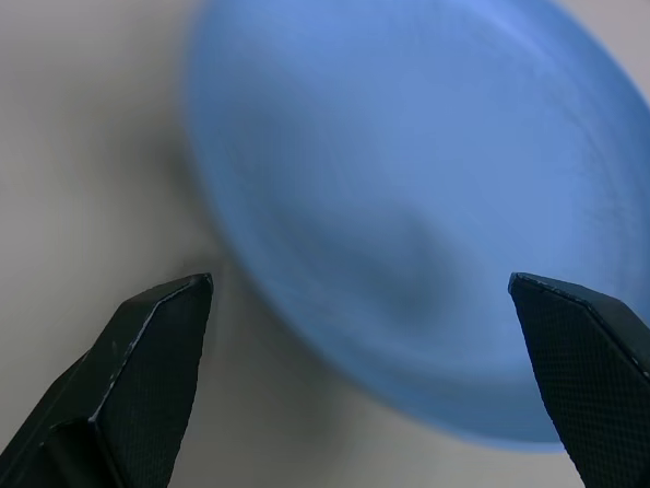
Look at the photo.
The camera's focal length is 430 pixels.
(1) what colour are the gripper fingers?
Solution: black
(2) What distance separates pixel <477, 55> from the camera (cm)? Just the number.
Solution: 19.1
(3) From the camera's viewpoint, is pixel <295, 258> closer in than pixel <575, 414>?
Solution: No
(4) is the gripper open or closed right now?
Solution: it's open
(5) Say which is nearer to the lens: pixel <597, 152> or pixel <354, 113>.
Solution: pixel <354, 113>
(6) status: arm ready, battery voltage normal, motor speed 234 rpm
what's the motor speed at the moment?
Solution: the motor speed is 234 rpm.
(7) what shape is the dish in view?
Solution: it looks round, like an oval from this angle.
(8) Between the blue plate @ <433, 227> and pixel <461, 15>, which is nearer the lens?
Solution: blue plate @ <433, 227>
